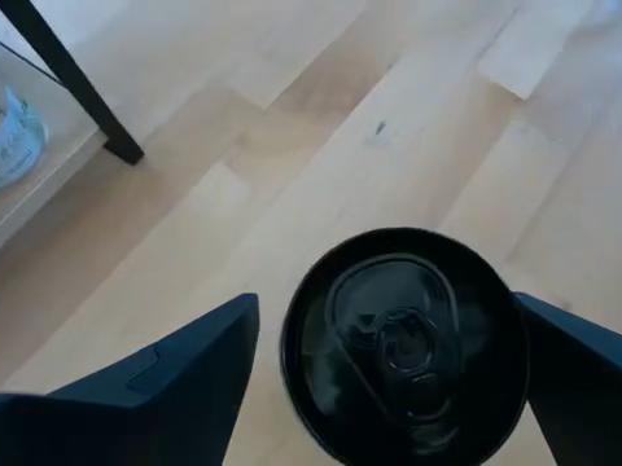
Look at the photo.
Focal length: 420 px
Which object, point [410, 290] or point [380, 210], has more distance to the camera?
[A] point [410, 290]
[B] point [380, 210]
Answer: [B]
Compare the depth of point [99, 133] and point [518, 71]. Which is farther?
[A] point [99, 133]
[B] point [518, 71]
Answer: [B]
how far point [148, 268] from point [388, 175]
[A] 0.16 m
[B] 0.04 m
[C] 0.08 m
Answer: [A]
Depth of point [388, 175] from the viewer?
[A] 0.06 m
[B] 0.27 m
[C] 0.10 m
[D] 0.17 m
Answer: [B]
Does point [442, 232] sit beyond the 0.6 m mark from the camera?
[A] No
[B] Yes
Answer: [A]
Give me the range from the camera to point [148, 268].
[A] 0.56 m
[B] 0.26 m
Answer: [B]
